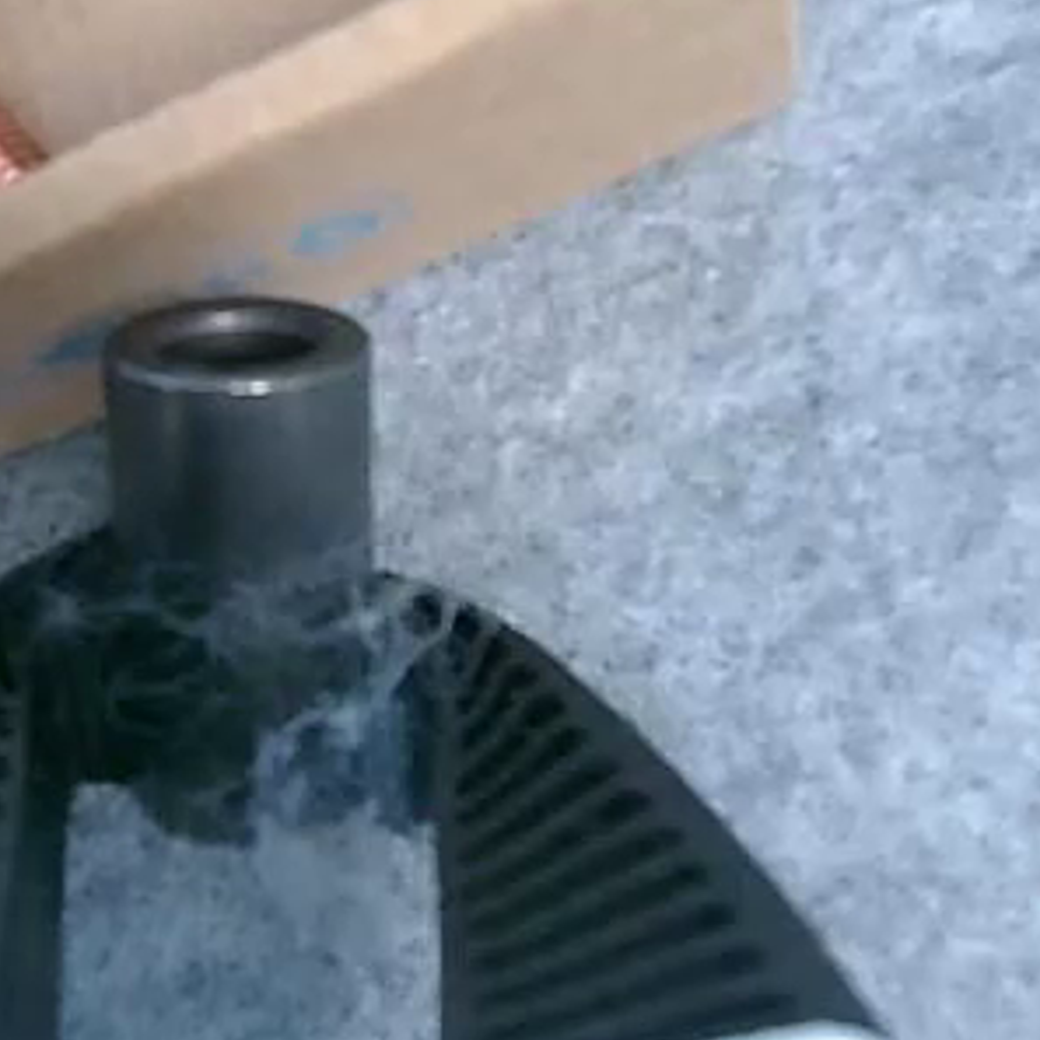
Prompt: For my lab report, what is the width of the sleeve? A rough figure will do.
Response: In reality, the sleeve is 2 cm wide.

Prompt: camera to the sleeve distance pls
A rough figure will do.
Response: The sleeve is at a depth of 11 cm.

